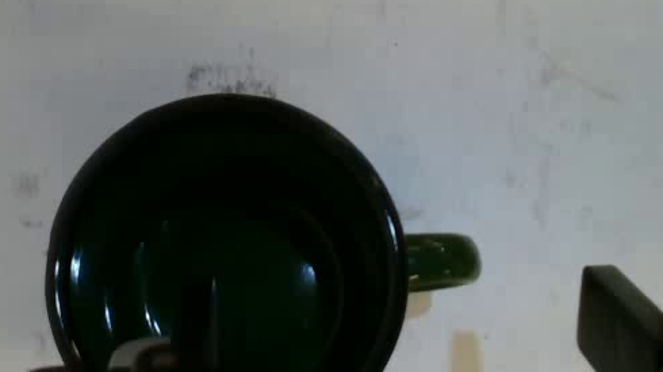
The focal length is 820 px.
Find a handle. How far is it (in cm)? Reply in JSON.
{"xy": [441, 260], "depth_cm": 23.5}
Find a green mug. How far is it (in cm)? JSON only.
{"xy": [226, 252], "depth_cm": 24.0}
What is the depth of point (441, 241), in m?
0.238
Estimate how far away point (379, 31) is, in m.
0.290
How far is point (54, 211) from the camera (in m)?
0.285
